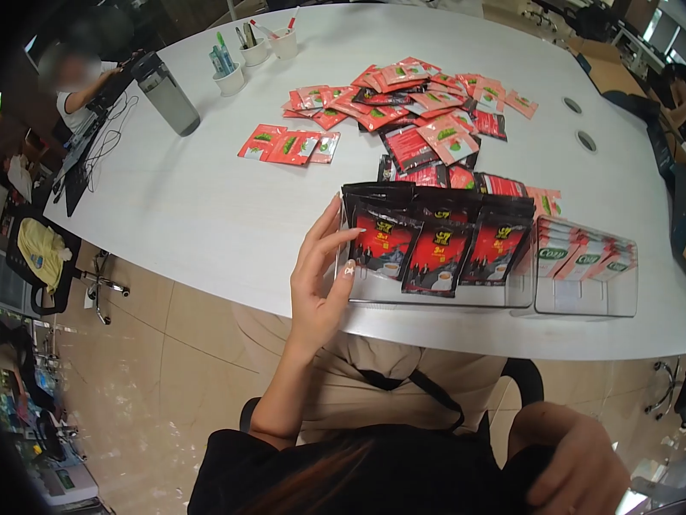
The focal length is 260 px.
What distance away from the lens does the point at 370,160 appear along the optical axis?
14.14 inches

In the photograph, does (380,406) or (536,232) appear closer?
(536,232)

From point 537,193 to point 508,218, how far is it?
0.16 meters

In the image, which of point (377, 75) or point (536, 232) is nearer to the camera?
point (536, 232)

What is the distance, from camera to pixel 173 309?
1187 mm

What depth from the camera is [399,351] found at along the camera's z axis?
0.49 metres

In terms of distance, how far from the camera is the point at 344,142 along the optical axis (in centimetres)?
37.9

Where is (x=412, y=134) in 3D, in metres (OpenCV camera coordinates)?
(0.101, -0.185, 0.352)

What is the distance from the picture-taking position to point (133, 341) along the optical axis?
1169 mm

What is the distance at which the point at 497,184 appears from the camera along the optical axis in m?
0.31

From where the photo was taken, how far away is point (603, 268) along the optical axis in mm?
225

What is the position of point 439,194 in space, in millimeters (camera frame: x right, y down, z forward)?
(90, -59, 231)

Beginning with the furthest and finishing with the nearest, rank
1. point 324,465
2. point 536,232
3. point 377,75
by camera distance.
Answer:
point 377,75 > point 536,232 > point 324,465

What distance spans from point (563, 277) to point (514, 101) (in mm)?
357

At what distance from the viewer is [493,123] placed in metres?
0.35

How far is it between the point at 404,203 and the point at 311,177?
6.85 inches

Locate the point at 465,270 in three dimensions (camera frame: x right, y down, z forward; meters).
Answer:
(0.138, 0.014, 0.275)

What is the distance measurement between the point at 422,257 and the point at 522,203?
12.2 centimetres

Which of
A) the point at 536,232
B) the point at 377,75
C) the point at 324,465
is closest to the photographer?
the point at 324,465

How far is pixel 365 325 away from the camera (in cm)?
29.8

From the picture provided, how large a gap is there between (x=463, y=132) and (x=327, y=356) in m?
0.43

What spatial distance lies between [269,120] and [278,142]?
0.08 metres

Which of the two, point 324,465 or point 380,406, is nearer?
point 324,465
